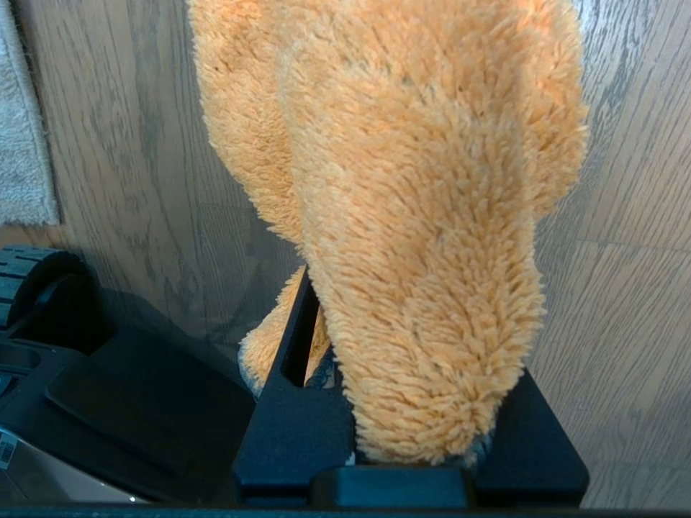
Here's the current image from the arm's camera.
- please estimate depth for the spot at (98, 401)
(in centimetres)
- ~37.1 centimetres
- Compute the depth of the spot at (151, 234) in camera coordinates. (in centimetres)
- ~48.0 centimetres
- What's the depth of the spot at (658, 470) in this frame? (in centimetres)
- ~58.1 centimetres
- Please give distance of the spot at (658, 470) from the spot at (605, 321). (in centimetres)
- ~26.5 centimetres
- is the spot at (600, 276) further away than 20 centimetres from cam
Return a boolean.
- true
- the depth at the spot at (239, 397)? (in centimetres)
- ~54.3 centimetres
